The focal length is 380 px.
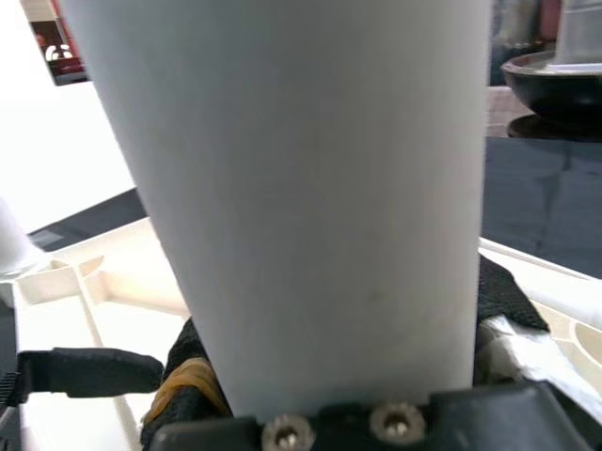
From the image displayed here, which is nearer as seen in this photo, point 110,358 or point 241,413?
point 241,413

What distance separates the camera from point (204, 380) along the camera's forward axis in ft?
0.222

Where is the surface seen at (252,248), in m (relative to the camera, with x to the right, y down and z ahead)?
(-0.007, 0.004, 0.052)

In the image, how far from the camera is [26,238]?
383 millimetres

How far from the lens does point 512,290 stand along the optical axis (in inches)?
2.92

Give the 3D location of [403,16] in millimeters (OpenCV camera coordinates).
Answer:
(11, -22, 41)

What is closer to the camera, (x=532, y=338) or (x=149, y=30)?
(x=149, y=30)

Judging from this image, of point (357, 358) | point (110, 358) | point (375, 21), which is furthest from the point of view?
point (110, 358)

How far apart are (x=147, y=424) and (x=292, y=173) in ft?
0.168

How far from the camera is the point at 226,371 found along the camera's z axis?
0.066 m

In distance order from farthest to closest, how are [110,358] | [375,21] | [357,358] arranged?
[110,358] → [357,358] → [375,21]

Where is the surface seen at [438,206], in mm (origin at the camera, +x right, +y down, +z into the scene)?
(19, -2, 52)

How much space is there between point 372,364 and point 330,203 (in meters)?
0.030

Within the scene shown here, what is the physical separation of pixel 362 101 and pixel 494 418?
49 mm

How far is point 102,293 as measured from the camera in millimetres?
337

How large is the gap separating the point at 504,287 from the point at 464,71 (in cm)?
4.8

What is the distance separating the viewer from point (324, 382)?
0.206 ft

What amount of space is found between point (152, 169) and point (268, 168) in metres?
0.018

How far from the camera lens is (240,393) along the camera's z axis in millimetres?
67

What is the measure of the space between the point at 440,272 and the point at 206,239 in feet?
0.115

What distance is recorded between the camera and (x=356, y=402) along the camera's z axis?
0.065 meters

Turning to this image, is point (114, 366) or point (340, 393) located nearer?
point (340, 393)

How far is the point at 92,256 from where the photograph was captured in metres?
0.369
